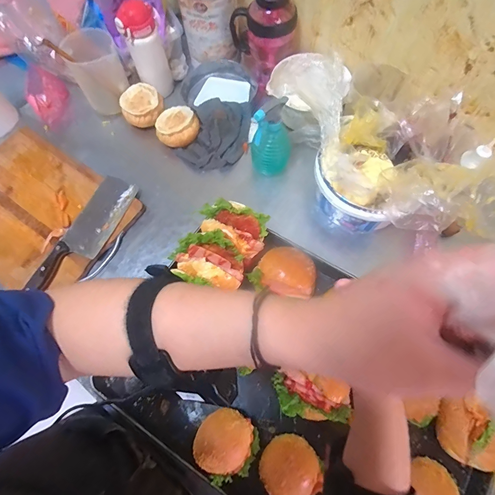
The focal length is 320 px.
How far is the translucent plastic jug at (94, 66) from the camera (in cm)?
73.4
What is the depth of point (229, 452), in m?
0.463
